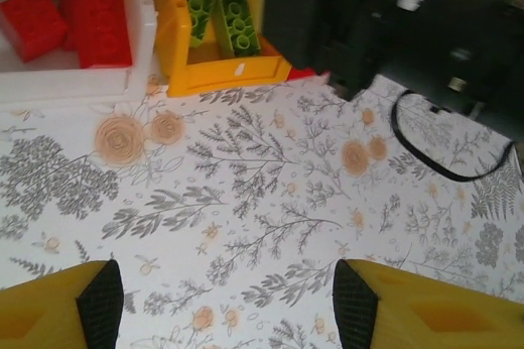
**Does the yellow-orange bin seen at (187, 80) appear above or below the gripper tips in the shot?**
above

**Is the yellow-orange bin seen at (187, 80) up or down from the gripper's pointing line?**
down

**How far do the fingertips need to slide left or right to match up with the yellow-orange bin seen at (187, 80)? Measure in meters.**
left: 0.028 m

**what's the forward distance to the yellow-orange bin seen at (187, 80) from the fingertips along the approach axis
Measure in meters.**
~0.229 m

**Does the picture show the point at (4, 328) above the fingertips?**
no

